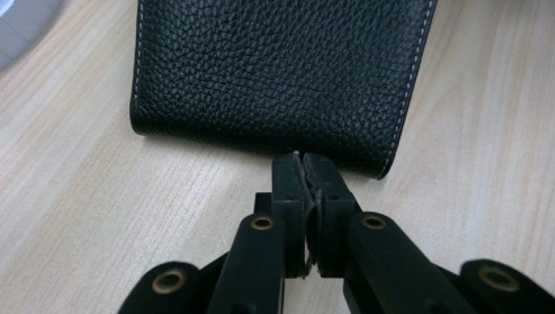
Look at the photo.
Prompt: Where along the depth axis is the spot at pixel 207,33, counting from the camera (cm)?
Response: I'd say 10.7 cm.

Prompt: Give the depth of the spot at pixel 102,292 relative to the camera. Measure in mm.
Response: About 101 mm.

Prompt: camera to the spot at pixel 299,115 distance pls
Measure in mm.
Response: 108 mm or so.

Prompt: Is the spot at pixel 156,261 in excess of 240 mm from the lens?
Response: no

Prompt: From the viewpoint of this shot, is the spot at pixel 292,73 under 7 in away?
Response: yes

